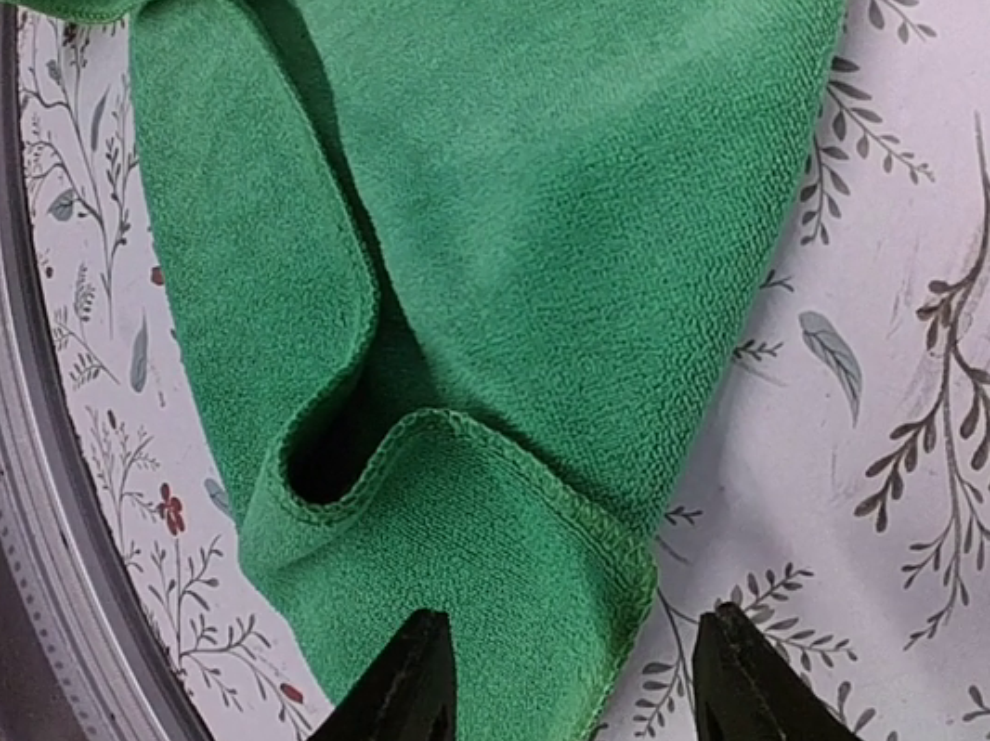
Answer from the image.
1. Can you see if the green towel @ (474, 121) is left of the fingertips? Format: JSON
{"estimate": true}
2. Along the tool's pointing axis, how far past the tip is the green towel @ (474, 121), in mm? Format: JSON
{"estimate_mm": 84}
